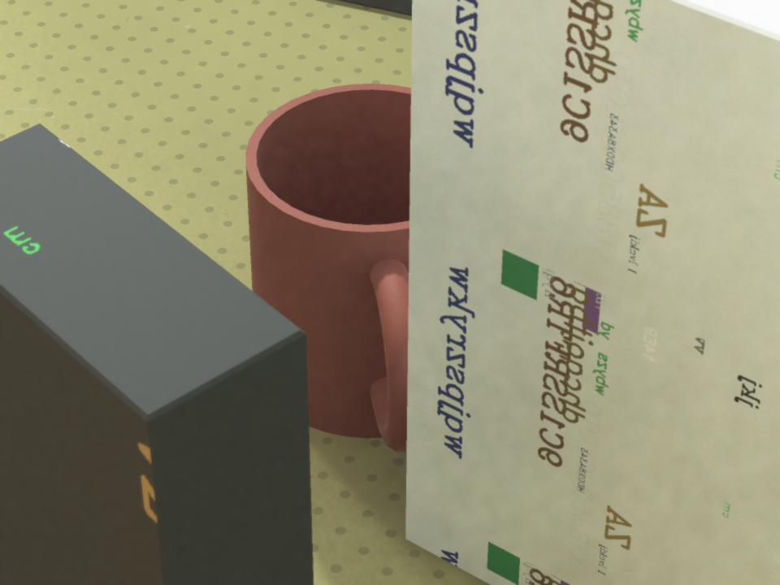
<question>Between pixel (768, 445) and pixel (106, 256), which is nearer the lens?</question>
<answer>The nearer one is pixel (106, 256).</answer>
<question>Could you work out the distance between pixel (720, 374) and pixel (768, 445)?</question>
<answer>Roughly 2 cm in a straight line.</answer>
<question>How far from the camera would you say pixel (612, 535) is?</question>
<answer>Around 52 cm.</answer>
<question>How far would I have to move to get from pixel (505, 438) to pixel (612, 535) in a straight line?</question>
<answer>They're about 4 cm apart.</answer>
